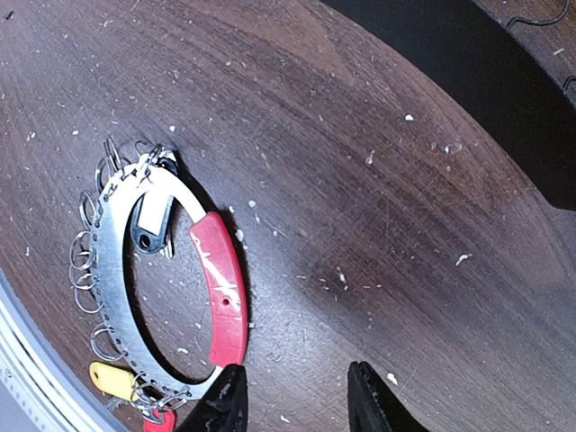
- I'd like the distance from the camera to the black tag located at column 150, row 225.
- 5.5 inches
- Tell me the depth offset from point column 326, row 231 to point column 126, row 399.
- 0.9 inches
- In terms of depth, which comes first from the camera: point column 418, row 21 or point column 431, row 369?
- point column 418, row 21
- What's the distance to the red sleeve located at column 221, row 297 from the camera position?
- 5.3 inches
